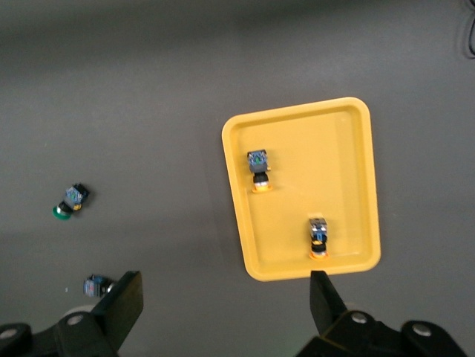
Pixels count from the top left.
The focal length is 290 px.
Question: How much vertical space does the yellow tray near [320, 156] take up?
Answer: 2.9 cm

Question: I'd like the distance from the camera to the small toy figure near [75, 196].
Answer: 58.4 cm

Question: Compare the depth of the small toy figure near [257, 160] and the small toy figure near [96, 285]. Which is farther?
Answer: the small toy figure near [96, 285]

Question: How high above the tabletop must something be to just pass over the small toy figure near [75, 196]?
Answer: 3.7 cm

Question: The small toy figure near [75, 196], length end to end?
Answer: 8.6 cm

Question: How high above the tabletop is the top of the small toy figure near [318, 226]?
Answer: 4.0 cm

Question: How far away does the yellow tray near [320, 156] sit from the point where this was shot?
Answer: 54.7 cm

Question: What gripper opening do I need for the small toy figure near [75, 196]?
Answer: 3.7 cm

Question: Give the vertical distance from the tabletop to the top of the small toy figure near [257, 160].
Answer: 3.5 cm

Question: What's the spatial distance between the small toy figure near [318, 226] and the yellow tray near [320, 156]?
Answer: 13.3 cm

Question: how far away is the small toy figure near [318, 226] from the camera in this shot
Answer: 54.5 cm

